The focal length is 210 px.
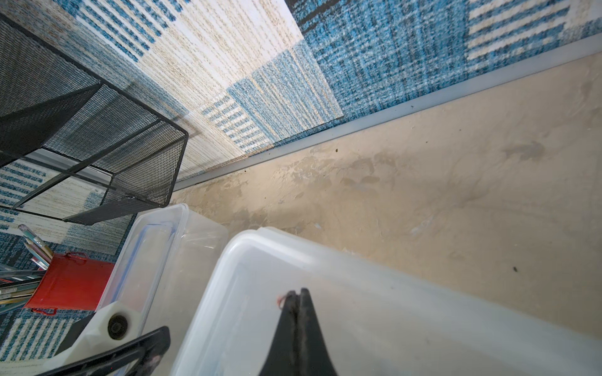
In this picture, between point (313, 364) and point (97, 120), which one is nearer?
point (313, 364)

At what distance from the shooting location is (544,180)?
161 mm

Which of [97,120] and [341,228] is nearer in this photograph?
[341,228]

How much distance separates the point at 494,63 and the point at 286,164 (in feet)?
0.89

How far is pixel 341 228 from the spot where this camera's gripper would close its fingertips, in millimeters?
151

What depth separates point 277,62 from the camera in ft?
0.87

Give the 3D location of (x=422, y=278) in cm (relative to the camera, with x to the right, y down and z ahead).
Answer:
(10.5, 7.2, 17.9)

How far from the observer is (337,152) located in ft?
0.93

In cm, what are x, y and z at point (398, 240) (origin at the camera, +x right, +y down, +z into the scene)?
(9.5, 4.7, 20.0)

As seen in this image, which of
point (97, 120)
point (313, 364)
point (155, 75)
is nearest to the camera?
point (313, 364)

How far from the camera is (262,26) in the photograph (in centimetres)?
23.4

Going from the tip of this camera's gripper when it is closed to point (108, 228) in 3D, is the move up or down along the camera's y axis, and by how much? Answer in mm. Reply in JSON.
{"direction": "down", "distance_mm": 60}

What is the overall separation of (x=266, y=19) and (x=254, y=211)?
230 millimetres

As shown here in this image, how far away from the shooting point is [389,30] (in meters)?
0.22

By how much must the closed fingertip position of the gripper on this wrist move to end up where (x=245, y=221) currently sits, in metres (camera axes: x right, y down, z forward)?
(-0.083, 0.001, 0.237)

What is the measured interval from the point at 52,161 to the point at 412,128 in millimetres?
723

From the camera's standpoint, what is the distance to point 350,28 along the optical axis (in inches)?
8.83

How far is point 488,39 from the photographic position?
217 millimetres

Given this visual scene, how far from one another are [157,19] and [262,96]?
5.51 inches

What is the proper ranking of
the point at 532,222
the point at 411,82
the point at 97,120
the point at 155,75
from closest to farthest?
the point at 532,222
the point at 411,82
the point at 155,75
the point at 97,120

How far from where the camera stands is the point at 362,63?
0.832 feet

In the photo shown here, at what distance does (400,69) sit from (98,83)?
1.248 ft

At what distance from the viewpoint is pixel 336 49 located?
24.4 centimetres

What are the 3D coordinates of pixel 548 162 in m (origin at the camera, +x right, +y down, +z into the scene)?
(0.194, -0.018, 0.164)

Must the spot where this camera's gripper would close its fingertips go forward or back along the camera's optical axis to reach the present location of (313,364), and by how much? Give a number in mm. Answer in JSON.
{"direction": "back", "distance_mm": 35}

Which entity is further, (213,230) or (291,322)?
(213,230)

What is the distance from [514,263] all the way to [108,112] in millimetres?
563
